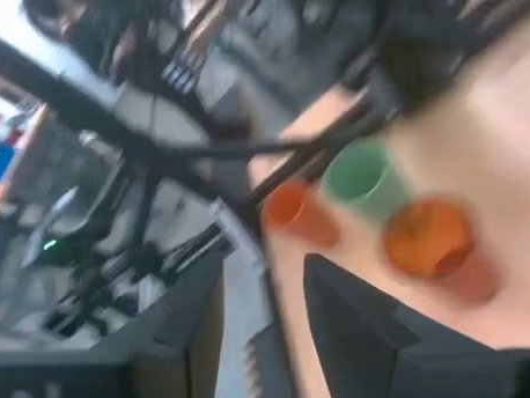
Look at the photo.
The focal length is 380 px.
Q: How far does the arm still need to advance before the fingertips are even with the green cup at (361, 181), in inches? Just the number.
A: 14.4
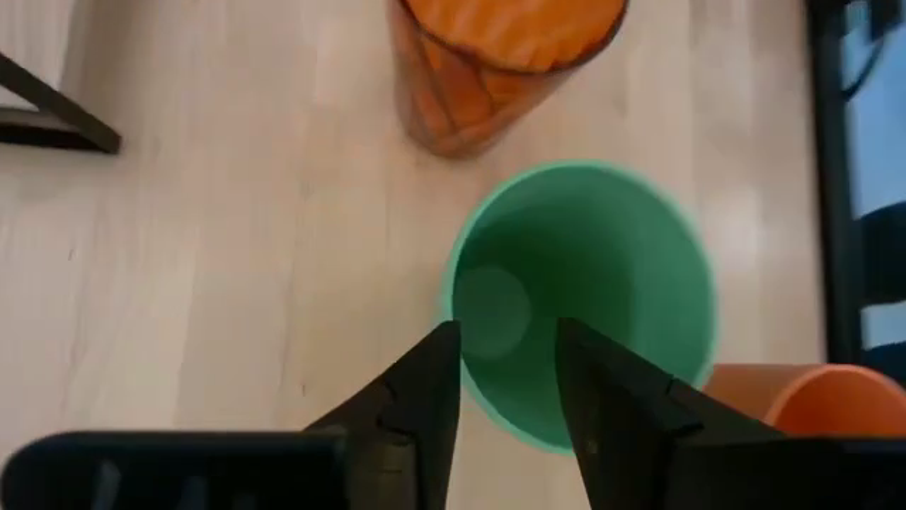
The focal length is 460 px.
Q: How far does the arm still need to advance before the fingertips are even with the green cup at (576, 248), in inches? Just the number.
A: 3.5
